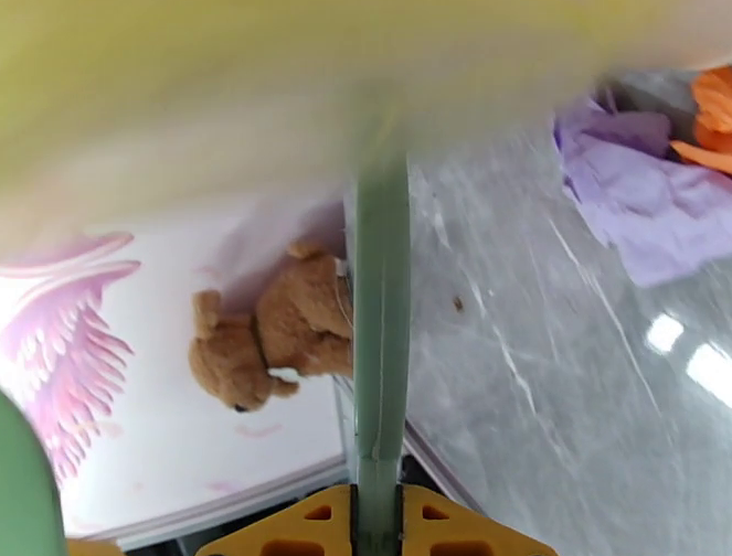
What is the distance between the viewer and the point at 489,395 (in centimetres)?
33.8

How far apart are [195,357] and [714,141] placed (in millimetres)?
532

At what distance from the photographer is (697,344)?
0.167m

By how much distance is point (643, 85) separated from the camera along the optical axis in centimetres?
15.9

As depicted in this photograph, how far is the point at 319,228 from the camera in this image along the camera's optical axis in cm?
56.9

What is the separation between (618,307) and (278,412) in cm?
59.8

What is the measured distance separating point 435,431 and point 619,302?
0.281m

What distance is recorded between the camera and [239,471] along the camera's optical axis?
0.729m

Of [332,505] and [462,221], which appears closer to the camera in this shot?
[332,505]

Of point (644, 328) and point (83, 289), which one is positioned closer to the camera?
point (644, 328)

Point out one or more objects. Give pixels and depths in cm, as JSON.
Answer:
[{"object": "mint-green brush", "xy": [381, 321], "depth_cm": 7.8}]

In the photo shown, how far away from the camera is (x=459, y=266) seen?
33.1cm

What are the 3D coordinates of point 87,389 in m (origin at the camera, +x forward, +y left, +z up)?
(0.531, 0.378, -0.152)

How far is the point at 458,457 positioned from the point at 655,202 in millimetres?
326

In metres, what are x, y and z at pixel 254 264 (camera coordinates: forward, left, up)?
(0.565, 0.137, 0.017)

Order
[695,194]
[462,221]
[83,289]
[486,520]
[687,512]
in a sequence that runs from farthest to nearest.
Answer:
[83,289] → [462,221] → [687,512] → [695,194] → [486,520]

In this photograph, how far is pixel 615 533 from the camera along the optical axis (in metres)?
0.235

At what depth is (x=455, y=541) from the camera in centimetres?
6.9
